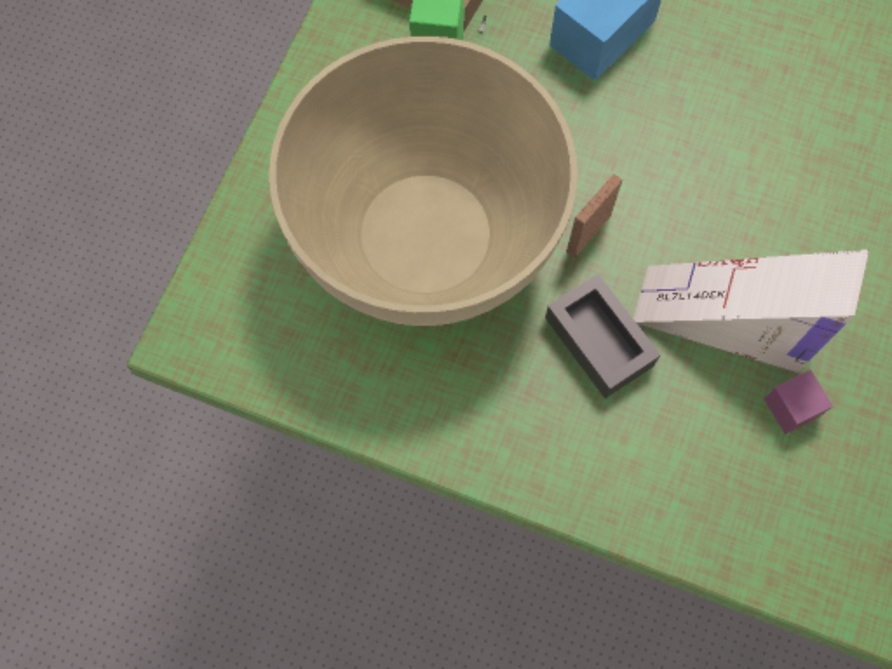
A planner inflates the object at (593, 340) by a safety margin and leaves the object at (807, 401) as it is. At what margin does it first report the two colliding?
3in.

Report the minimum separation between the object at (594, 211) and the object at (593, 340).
1in.

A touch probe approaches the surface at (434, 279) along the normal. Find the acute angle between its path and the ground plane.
90°.

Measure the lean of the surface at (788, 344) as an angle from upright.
0°.

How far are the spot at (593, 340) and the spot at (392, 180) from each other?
8in.

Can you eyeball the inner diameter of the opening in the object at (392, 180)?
8in.

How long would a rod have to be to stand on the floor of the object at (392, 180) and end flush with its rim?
4in.

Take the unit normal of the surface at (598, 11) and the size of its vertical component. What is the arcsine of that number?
90°.

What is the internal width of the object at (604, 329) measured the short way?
1in.

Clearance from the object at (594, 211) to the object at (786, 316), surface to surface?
2in.

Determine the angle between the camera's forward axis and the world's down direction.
19°.

